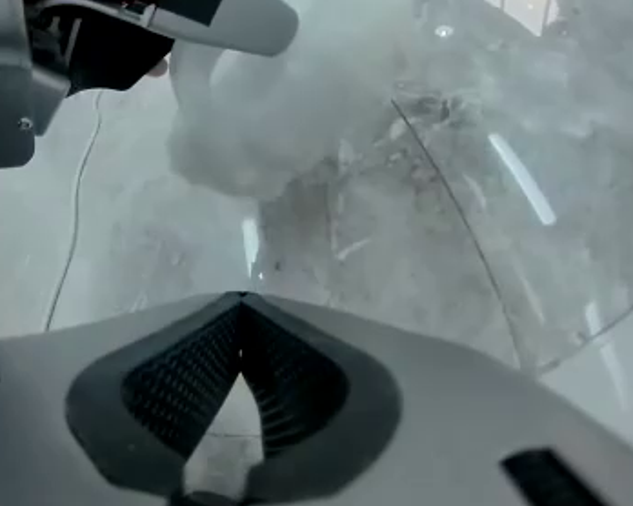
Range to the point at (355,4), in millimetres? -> About 98 millimetres from the camera.
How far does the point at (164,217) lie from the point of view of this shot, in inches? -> Its depth is about 9.3 inches.
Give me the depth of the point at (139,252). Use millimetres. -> About 230 millimetres.
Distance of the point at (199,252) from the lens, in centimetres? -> 21.9 centimetres from the camera.
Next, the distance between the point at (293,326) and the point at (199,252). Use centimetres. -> 15.6 centimetres or so.
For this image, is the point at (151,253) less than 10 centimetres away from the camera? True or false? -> False.
